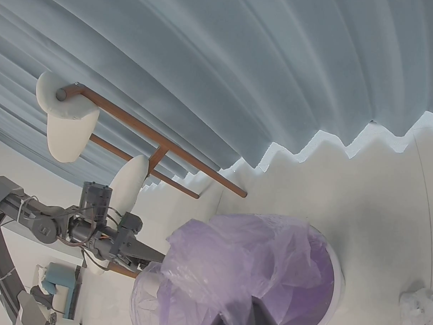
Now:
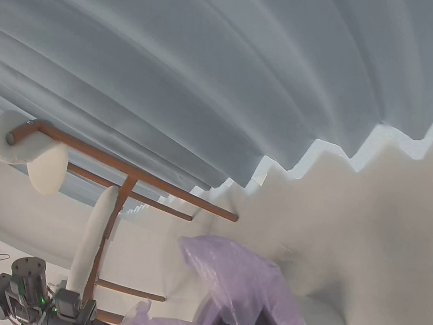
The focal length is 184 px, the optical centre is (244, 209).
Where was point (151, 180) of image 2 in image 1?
[180, 152]
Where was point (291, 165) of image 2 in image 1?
[297, 150]
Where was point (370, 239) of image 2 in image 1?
[360, 208]
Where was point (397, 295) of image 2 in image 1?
[382, 249]
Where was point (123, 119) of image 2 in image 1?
[152, 96]
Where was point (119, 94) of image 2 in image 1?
[159, 73]
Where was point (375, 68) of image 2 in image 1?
[371, 79]
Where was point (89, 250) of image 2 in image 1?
[125, 205]
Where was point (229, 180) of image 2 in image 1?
[241, 160]
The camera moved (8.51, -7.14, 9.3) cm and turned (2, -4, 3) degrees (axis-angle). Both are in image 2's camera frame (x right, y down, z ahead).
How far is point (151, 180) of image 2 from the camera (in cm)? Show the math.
Same point in image 1: (180, 152)
Lens distortion: too large to triangulate
Depth ≈ 48.4 cm
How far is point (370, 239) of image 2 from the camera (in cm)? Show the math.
Same point in image 1: (360, 208)
Lens distortion: too large to triangulate
Depth ≈ 35.3 cm
